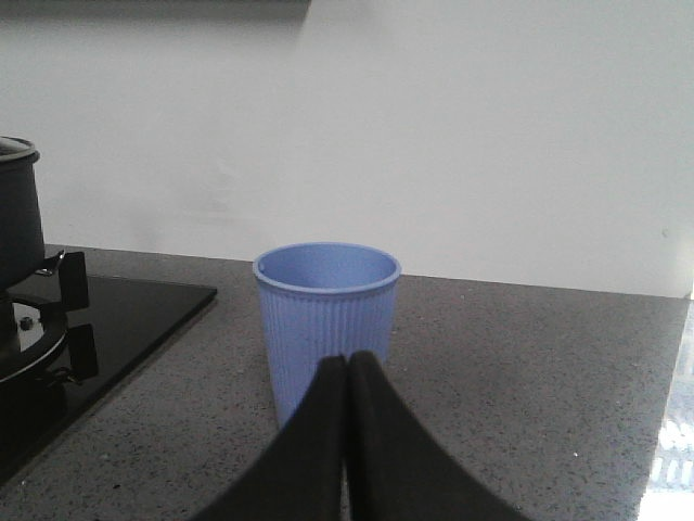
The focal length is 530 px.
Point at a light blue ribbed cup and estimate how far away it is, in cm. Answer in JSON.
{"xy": [326, 292], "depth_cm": 25.6}
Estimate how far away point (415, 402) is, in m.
0.36
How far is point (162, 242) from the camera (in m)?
0.64
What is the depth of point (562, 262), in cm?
56.0
